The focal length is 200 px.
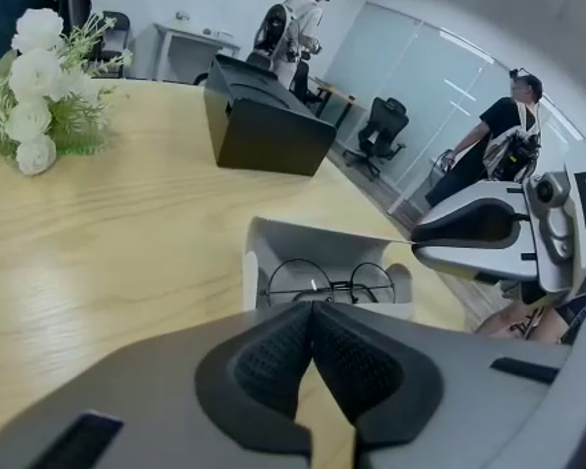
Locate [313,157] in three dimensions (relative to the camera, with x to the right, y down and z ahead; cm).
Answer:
(2.8, -10.5, 26.4)

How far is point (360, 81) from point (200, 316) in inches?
147.88

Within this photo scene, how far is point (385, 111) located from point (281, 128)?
8.463 ft

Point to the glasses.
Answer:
(332, 281)

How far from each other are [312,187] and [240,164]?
105 millimetres

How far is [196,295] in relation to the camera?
134mm

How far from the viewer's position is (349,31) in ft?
7.817

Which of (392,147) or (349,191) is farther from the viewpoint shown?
(392,147)

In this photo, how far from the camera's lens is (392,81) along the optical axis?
92.36 inches

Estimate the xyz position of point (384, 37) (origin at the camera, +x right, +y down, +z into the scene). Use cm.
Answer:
(142.0, -309.6, 211.7)

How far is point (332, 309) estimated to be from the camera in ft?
0.337

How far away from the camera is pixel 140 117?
0.687 ft

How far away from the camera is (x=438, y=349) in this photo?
2.08 inches

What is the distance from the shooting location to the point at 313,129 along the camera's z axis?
0.226 m

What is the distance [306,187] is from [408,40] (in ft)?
12.124

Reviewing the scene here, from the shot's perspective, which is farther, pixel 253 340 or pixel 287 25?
pixel 287 25

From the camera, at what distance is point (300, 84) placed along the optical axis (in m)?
2.687

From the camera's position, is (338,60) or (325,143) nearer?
(325,143)
